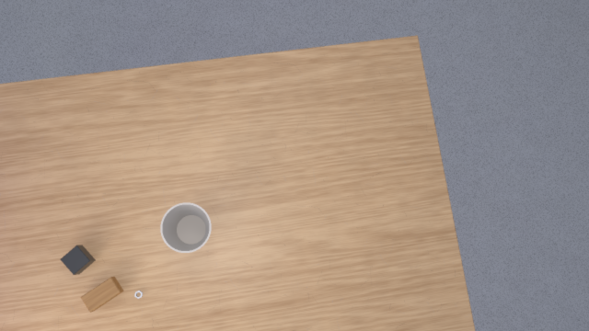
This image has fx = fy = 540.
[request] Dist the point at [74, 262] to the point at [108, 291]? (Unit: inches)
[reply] 3.1 inches
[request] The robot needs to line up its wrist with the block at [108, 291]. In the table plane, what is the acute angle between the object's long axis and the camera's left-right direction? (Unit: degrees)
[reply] 34 deg
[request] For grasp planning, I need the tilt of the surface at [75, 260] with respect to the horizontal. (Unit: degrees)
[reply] 0 deg
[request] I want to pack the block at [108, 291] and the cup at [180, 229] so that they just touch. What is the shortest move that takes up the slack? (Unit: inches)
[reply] 5.0 inches
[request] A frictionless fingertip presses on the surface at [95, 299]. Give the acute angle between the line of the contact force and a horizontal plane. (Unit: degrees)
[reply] 90 deg
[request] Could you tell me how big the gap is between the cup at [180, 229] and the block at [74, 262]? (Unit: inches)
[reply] 5.8 inches
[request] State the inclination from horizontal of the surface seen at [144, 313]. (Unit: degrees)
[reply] 0 deg
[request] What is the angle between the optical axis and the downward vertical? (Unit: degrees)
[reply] 10 deg
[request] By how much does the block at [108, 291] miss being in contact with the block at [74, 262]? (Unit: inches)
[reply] 1.5 inches
